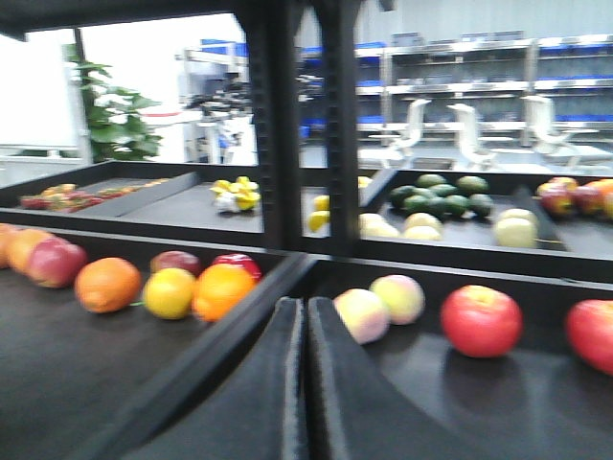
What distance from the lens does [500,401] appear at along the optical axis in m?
0.554

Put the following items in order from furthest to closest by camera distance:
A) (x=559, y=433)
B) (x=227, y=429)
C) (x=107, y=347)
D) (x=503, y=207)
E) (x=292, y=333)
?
1. (x=503, y=207)
2. (x=107, y=347)
3. (x=559, y=433)
4. (x=292, y=333)
5. (x=227, y=429)

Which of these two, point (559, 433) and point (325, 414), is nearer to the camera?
point (325, 414)

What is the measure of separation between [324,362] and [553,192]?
129.6cm

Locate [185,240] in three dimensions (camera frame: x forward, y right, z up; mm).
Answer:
(1049, -259, -52)

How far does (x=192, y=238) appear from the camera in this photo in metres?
1.041

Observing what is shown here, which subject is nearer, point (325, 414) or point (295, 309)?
point (325, 414)

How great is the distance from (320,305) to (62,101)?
199.6 centimetres

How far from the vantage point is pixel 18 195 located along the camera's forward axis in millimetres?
1571

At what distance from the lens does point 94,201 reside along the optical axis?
1.484 m

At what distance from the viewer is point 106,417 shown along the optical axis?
21.67 inches

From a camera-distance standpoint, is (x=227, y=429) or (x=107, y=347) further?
(x=107, y=347)

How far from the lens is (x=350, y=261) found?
0.810 m

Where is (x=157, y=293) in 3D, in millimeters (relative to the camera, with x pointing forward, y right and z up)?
(740, -225, -120)

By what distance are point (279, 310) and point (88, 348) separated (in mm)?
688

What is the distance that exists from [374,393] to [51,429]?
0.580m

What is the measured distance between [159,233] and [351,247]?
18.56 inches

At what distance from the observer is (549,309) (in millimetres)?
703

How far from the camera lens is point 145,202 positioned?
1.513 meters

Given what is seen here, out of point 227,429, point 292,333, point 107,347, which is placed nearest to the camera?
point 227,429

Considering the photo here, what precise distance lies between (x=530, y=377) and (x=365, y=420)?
619 mm

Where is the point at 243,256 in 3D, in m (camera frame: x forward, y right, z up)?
(0.861, -0.107, -0.073)

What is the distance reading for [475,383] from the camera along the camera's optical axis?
58.5 cm
